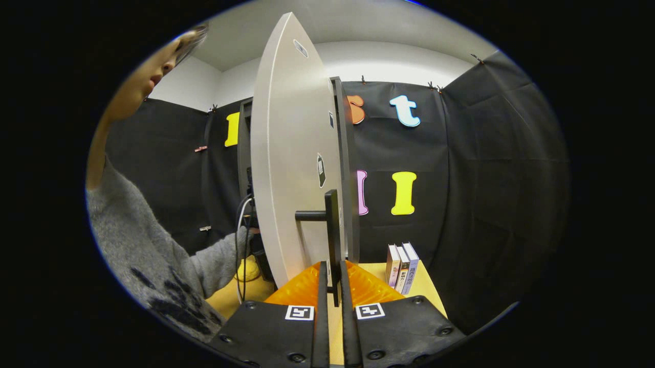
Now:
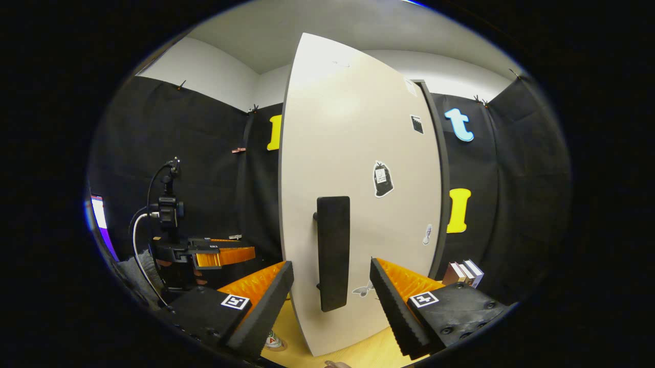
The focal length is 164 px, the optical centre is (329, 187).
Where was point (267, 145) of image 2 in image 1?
[225, 142]
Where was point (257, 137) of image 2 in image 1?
[216, 135]
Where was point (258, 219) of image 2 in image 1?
[222, 210]
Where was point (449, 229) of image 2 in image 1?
[395, 211]
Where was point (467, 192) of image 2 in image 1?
[413, 175]
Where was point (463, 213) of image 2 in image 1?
[409, 195]
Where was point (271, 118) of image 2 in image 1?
[228, 117]
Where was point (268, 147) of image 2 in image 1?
[226, 144]
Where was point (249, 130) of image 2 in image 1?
[209, 129]
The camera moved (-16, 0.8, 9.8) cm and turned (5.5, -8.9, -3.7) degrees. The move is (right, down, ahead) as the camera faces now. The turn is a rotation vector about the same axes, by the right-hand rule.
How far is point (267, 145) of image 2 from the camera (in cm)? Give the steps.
In image 1: (225, 142)
Lens distortion: too large to triangulate
Estimated depth ≈ 103.1 cm
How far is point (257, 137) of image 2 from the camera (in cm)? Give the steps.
In image 1: (216, 135)
Lens distortion: too large to triangulate
Estimated depth ≈ 106.3 cm
